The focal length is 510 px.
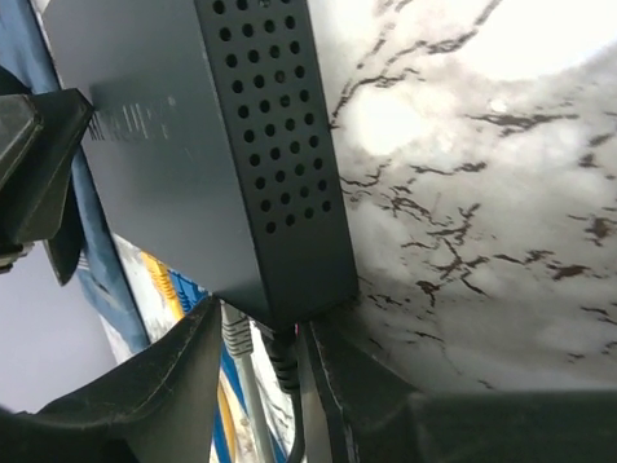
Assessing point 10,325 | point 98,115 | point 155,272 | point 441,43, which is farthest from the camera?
point 10,325

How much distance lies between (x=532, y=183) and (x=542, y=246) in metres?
0.01

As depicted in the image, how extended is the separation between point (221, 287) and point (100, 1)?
0.09m

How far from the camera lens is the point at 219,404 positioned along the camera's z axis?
258 millimetres

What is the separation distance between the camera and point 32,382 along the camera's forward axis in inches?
26.05

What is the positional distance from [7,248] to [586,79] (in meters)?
0.23

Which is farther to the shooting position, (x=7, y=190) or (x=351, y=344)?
(x=7, y=190)

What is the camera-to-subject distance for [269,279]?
0.11m

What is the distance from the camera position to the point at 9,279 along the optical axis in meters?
0.63

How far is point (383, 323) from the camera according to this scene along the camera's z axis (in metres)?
0.12

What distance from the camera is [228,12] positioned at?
9.6cm

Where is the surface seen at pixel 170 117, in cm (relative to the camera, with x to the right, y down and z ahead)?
(-3.4, -2.8, 12.3)

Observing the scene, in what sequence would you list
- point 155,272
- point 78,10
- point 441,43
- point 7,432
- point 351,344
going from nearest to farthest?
point 7,432 < point 441,43 < point 351,344 < point 78,10 < point 155,272

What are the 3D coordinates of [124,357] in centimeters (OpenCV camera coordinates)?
(-22.3, 15.3, 60.1)

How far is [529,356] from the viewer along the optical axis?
8.9 centimetres

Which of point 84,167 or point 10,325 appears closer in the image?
point 84,167

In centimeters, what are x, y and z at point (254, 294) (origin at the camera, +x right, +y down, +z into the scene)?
(-1.3, 1.4, 11.6)

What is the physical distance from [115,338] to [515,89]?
2.001 ft

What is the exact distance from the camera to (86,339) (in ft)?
2.27

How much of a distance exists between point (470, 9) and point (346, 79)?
3.2cm

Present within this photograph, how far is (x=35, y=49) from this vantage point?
352mm

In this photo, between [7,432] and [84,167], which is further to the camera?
[84,167]

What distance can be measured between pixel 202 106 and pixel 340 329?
0.232 ft
